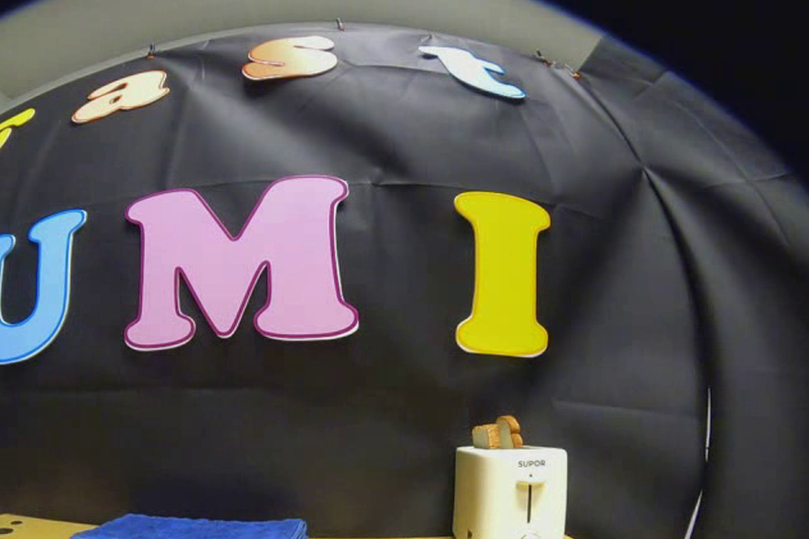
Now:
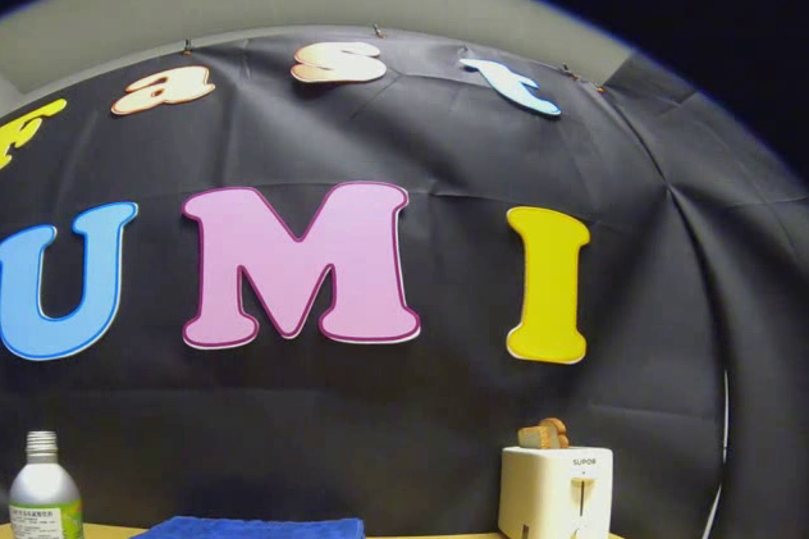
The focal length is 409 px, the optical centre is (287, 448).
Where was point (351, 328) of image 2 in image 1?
[287, 325]
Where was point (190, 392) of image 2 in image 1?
[137, 392]
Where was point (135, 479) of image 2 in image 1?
[89, 477]
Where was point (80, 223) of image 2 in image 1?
[35, 231]
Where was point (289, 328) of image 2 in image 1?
[225, 327]
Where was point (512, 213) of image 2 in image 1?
[461, 198]
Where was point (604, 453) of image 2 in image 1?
[557, 454]
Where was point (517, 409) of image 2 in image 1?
[472, 406]
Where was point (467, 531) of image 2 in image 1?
[419, 535]
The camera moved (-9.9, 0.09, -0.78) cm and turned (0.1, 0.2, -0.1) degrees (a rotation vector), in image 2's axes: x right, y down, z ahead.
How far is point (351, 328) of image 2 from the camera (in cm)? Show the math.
In image 1: (287, 325)
Lens distortion: too large to triangulate
Depth by eye ~ 60.4 cm
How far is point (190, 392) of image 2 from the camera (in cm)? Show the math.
In image 1: (137, 392)
Lens distortion: too large to triangulate
Depth by eye ~ 65.5 cm
